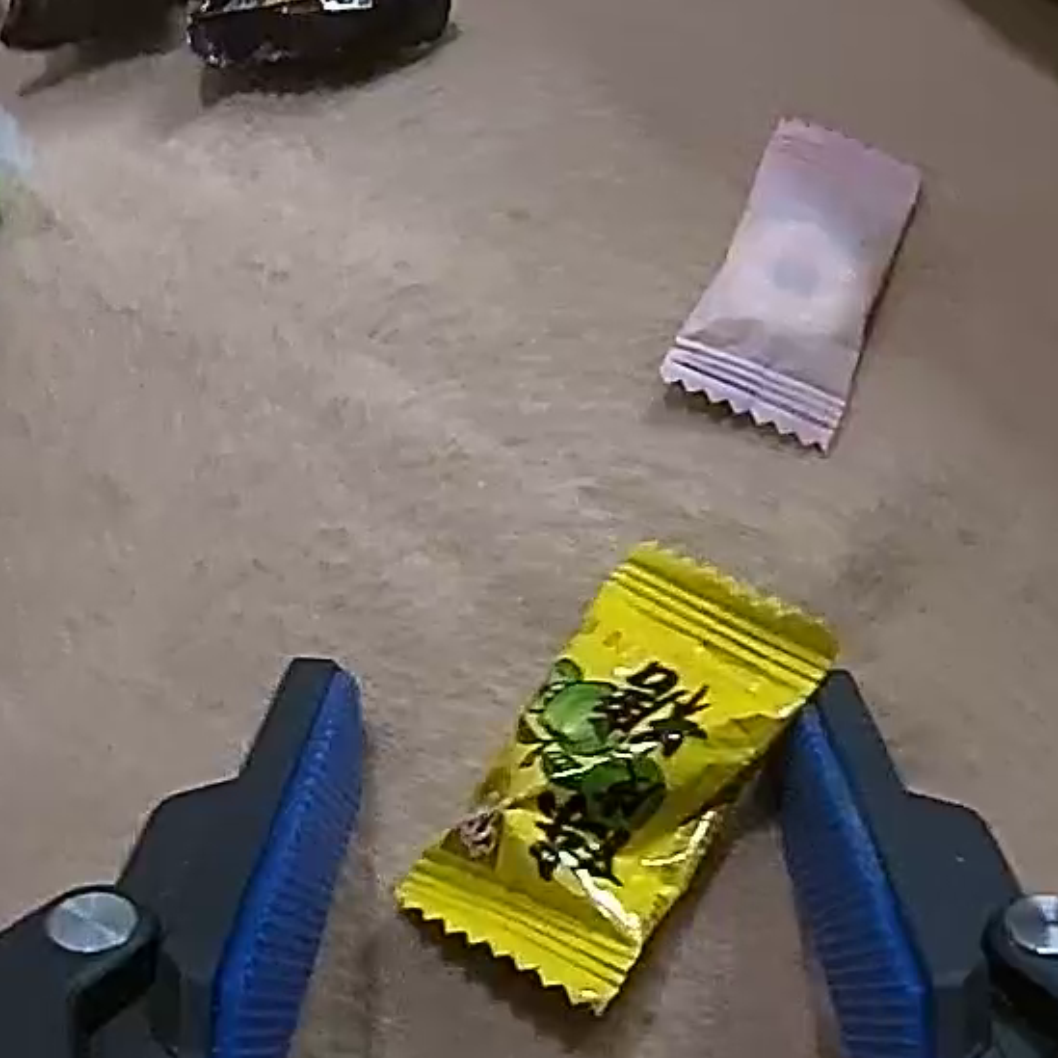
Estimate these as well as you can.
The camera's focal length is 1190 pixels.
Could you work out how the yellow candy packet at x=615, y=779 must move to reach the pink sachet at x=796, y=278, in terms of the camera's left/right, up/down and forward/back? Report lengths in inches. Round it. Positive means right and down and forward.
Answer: (1, -2, 2)
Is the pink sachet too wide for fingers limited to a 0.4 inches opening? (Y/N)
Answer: Y
